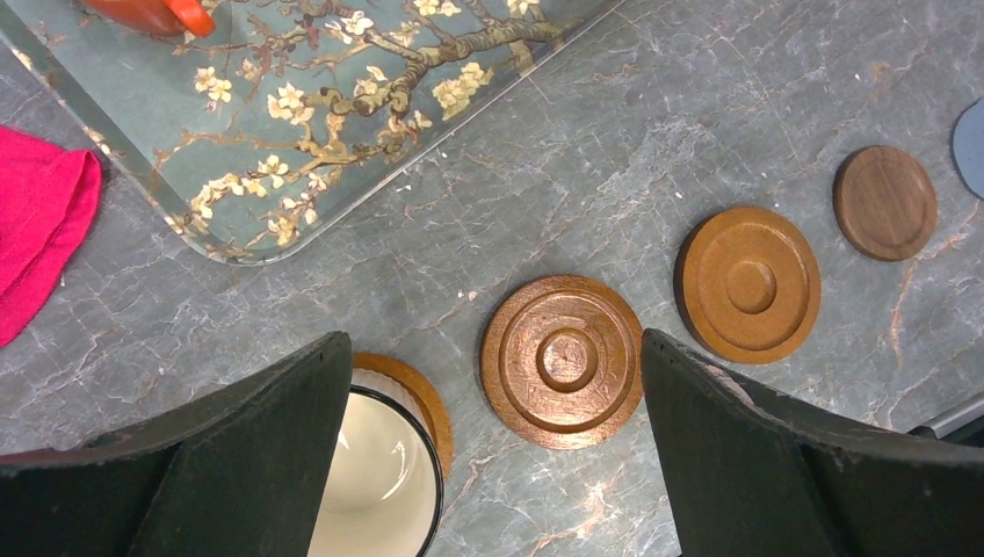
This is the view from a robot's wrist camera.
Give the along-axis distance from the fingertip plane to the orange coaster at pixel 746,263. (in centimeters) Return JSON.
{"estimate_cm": 14.9}

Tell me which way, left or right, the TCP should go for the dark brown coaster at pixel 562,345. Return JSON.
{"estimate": "right"}

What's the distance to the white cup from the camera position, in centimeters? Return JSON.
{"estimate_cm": 28.7}

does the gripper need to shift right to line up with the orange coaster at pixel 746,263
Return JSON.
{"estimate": true}

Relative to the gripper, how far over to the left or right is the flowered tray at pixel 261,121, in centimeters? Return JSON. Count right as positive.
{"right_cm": -13.8}

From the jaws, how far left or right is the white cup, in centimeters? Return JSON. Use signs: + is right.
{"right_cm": -6.4}

